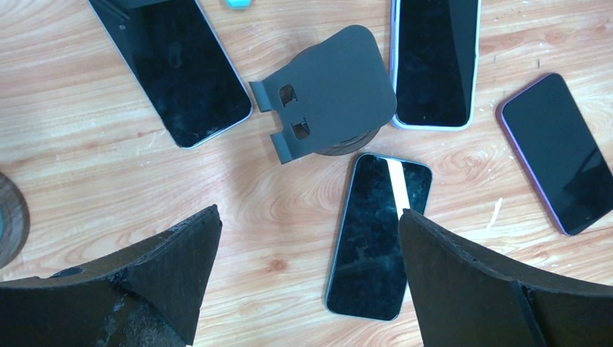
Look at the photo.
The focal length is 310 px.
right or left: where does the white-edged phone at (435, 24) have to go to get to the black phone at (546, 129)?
right
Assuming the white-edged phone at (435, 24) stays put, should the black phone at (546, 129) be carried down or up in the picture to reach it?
up
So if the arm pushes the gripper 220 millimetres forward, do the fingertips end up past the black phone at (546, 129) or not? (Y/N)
Y
